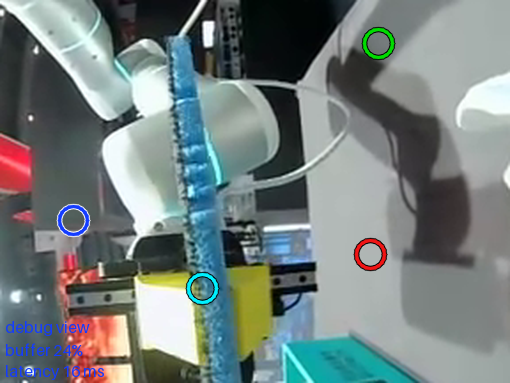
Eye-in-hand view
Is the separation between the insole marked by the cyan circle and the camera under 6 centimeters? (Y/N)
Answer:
N.
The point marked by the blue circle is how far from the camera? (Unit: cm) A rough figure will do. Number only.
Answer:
220
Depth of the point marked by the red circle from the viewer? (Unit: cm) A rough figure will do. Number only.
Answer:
61
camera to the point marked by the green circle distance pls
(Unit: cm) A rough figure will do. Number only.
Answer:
54
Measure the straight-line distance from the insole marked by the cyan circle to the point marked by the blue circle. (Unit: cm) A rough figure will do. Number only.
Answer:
241
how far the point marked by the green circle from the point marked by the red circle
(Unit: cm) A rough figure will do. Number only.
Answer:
35
